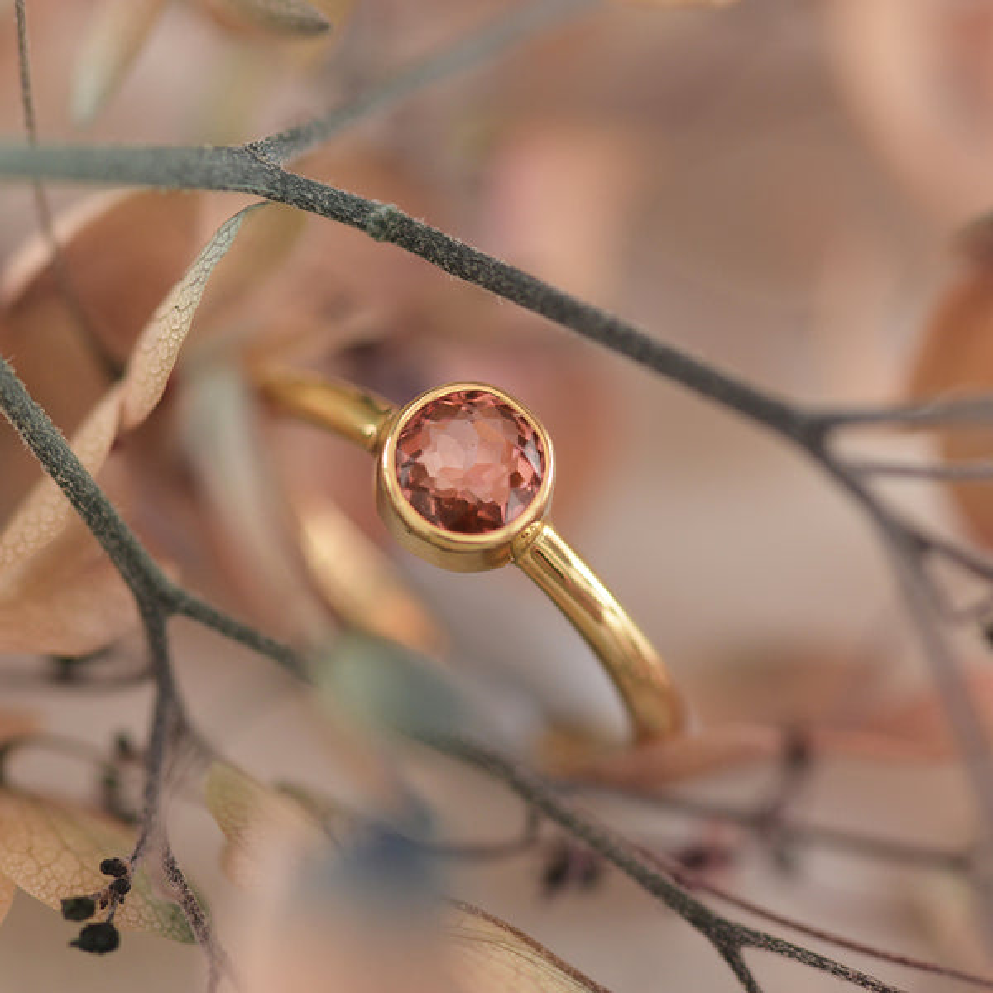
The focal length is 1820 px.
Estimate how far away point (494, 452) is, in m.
0.069
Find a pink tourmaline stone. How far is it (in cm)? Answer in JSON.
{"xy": [469, 462], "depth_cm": 6.9}
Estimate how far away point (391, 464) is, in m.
0.070
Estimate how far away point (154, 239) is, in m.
0.085
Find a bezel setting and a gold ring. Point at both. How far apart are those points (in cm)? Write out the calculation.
Bezel setting: pixel (444, 538), depth ~ 6.9 cm
Gold ring: pixel (485, 508), depth ~ 6.9 cm
Gap in the image plane ~ 0.2 cm
Depth gap = 6.9 - 6.9 = 0.0 cm
Straight-line distance = sqrt(gap in the image plane**2 + depth gap**2) = sqrt(0.2**2 + 0.0**2) = 0.2 cm
